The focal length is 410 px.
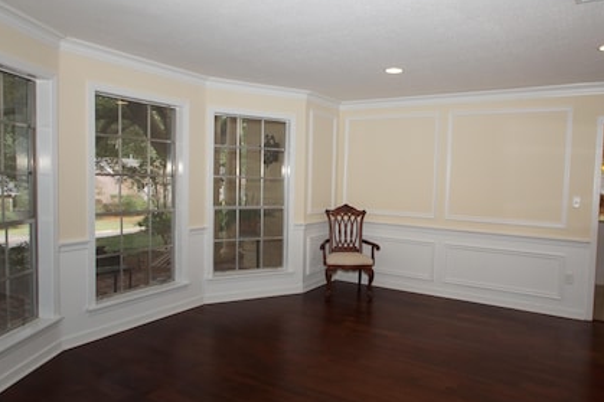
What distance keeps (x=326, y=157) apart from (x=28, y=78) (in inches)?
125

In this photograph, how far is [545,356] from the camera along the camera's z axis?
126 inches

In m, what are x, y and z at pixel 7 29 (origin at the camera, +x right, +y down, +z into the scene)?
(-1.88, -1.11, 2.91)

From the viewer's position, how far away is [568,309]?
13.5ft

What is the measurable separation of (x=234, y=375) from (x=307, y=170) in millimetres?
2691

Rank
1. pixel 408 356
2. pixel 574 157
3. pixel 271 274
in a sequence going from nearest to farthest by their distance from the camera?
pixel 408 356 < pixel 574 157 < pixel 271 274

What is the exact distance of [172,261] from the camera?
4400mm

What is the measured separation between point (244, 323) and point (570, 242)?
11.3ft

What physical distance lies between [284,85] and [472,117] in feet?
7.17

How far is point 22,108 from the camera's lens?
3224 millimetres

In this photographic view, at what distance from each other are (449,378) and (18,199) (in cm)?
336

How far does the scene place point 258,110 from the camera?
479 centimetres

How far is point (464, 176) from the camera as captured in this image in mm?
4746

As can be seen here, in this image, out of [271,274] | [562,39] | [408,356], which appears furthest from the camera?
[271,274]

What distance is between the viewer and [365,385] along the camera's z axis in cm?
281

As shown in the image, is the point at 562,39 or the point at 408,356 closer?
the point at 562,39

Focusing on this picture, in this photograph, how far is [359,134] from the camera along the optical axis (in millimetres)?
5487

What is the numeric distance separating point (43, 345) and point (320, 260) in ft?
9.98

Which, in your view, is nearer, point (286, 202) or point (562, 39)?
point (562, 39)

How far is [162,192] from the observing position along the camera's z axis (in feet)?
14.0

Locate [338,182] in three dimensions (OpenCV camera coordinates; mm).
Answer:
(514, -252, 5638)

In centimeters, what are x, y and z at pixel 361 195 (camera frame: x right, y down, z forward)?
(81, -7, 551)
